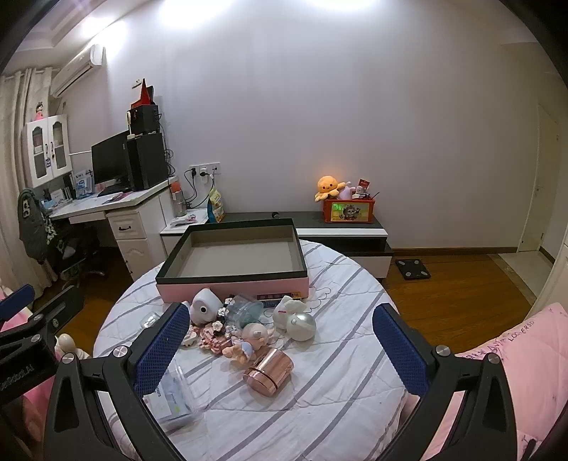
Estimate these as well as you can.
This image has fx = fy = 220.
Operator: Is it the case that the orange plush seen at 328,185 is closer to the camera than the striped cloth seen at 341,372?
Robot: no
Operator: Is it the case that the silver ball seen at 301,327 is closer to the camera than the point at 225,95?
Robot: yes
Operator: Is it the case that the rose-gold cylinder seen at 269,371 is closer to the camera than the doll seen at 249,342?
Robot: yes
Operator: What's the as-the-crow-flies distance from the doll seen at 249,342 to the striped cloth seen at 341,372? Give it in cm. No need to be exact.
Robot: approx. 13 centimeters
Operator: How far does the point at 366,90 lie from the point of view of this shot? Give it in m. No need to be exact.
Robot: approx. 1.14 meters
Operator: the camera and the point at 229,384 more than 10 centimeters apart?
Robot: yes
